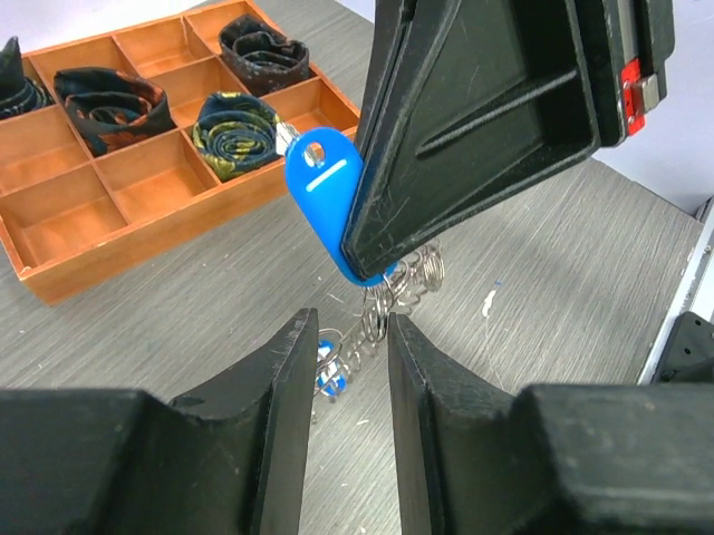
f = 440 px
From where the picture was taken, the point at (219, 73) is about 49.2 centimetres away.
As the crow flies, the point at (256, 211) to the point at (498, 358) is 27.6 centimetres.
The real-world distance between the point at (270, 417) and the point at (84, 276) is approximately 36.9 centimetres.
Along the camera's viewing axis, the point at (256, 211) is 44.6 centimetres out.
